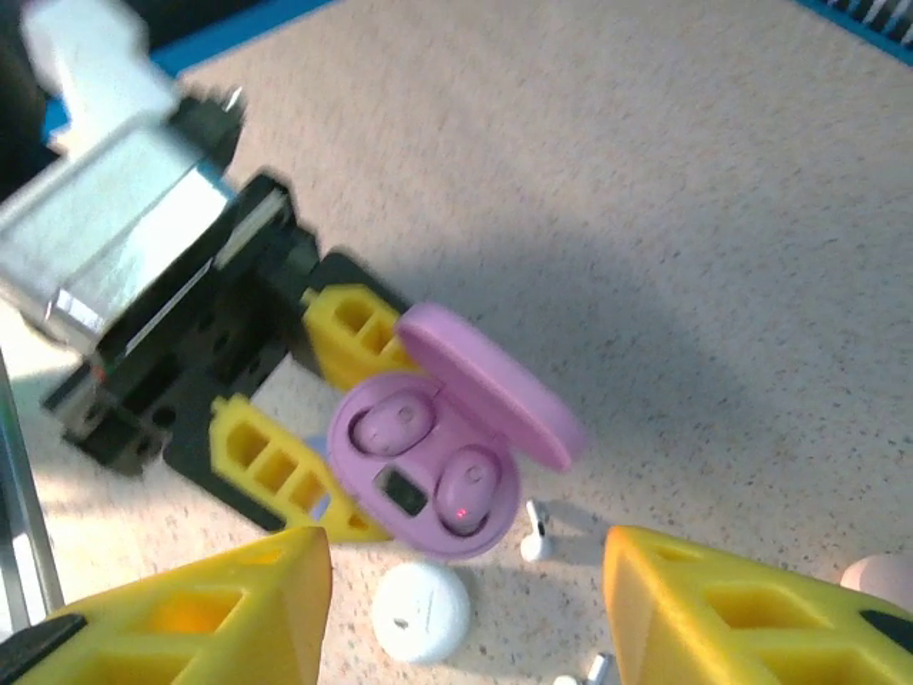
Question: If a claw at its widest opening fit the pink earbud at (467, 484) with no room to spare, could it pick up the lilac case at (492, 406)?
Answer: No

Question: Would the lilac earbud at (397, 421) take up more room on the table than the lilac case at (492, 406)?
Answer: No

